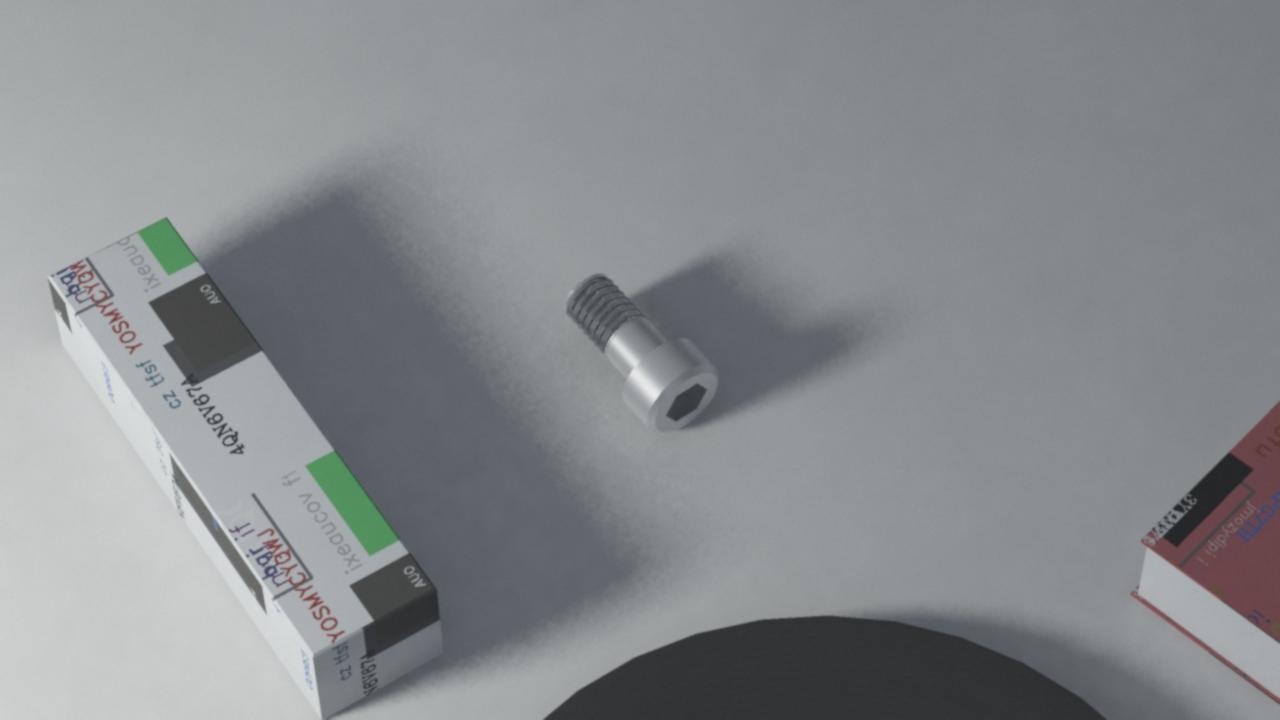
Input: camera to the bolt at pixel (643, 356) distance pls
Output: 131cm
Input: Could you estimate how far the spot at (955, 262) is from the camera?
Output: 136cm
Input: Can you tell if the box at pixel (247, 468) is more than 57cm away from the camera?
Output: yes
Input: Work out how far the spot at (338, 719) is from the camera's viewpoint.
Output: 126cm
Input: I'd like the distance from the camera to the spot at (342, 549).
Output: 125cm
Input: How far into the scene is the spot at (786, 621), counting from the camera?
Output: 126cm
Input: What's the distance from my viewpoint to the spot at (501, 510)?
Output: 130cm
